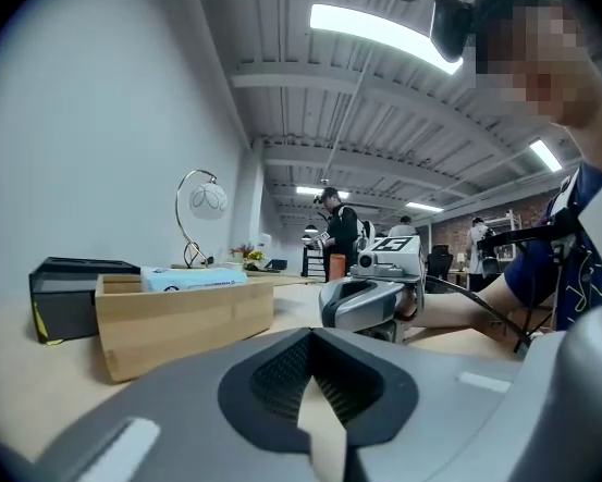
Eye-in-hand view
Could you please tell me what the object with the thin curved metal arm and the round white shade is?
A table lamp

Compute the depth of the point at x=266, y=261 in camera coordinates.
around 1.67 meters

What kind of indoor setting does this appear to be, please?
A large open workspace or workshop

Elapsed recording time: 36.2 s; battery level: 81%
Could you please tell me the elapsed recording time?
36.2 s

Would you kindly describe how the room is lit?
The room is brightly lit by long white ceiling lights.

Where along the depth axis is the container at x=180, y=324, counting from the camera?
around 0.13 meters

